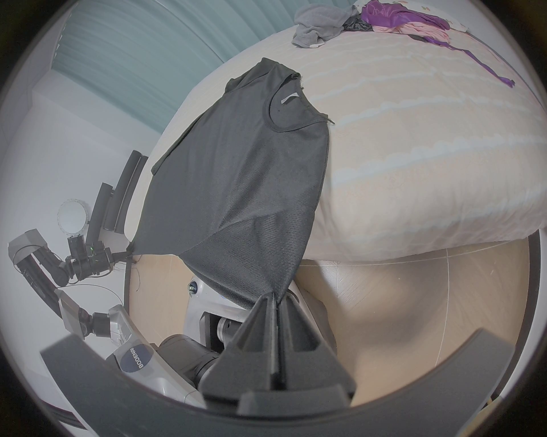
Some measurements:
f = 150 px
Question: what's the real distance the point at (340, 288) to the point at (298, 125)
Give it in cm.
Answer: 50.8 cm

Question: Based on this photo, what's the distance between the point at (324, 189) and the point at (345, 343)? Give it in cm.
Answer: 55.6 cm

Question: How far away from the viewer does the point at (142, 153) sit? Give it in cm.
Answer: 167.4 cm

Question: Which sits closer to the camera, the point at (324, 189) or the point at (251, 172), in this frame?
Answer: The point at (324, 189)

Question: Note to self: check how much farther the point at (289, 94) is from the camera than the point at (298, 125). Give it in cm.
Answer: 3.6 cm

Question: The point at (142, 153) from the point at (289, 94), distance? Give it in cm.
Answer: 261.5 cm

